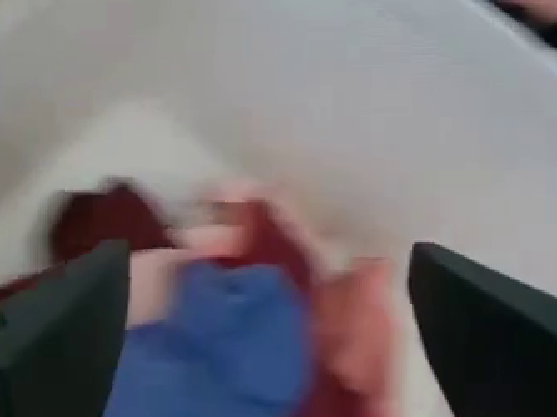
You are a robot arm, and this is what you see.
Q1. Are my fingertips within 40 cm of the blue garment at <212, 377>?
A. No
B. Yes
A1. B

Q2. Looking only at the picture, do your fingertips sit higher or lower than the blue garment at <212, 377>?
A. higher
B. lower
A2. A

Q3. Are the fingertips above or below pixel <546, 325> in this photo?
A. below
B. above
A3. B

